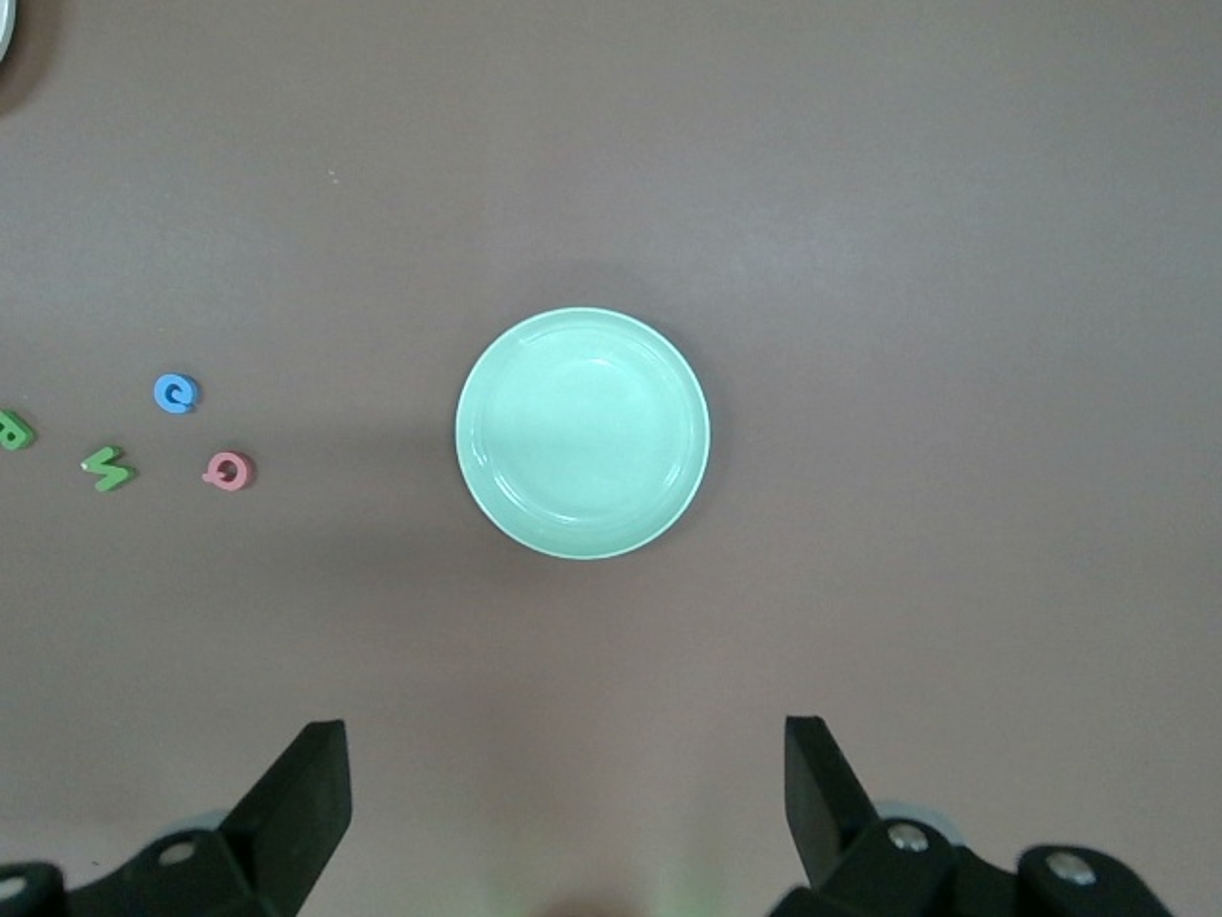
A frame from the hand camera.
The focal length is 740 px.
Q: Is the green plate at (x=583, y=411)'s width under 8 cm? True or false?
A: False
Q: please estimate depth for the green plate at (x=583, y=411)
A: 59.4 cm
